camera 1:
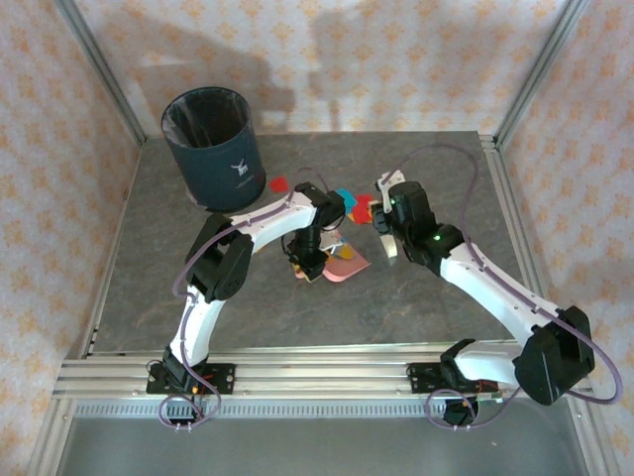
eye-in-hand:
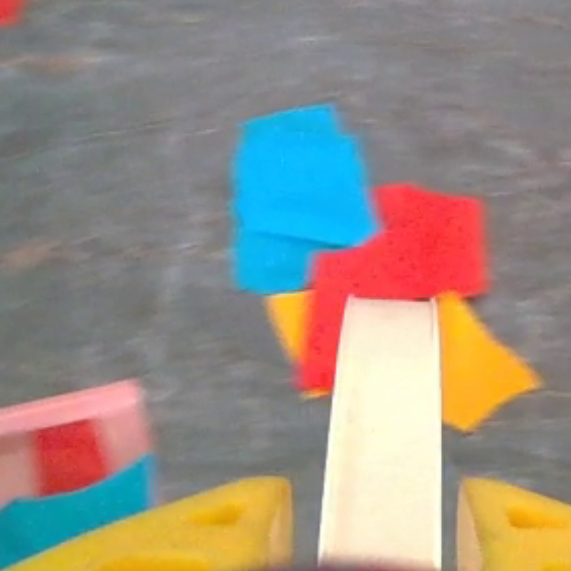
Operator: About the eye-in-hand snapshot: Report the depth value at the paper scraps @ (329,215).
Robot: 34.0 cm
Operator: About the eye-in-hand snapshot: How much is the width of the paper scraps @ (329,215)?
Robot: 5.9 cm
